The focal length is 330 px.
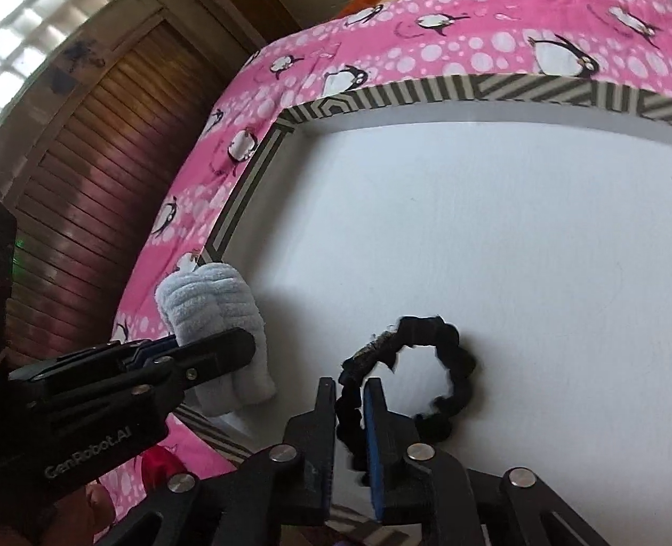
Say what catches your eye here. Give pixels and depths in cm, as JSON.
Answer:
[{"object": "black ruffled scrunchie", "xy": [425, 369], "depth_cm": 13.5}]

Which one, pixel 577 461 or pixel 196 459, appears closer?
pixel 577 461

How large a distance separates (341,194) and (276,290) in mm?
73

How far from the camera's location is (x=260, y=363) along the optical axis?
154mm

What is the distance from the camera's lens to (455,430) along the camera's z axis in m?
0.118

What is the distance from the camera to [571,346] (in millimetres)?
108

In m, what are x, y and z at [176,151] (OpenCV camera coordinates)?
(-0.279, -0.219, 0.505)

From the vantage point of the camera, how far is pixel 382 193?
192mm

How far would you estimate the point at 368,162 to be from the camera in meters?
0.210

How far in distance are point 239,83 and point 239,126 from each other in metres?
0.115

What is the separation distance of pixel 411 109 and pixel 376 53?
0.404 ft

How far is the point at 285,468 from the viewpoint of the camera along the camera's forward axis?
0.066 meters

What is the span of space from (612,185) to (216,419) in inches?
10.16

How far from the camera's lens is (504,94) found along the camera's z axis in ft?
0.505

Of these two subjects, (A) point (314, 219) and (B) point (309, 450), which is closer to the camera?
(B) point (309, 450)

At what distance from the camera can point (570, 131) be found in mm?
144

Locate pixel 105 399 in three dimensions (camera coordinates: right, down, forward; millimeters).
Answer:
(-74, 38, 80)

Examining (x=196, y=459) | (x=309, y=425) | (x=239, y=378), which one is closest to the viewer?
(x=309, y=425)
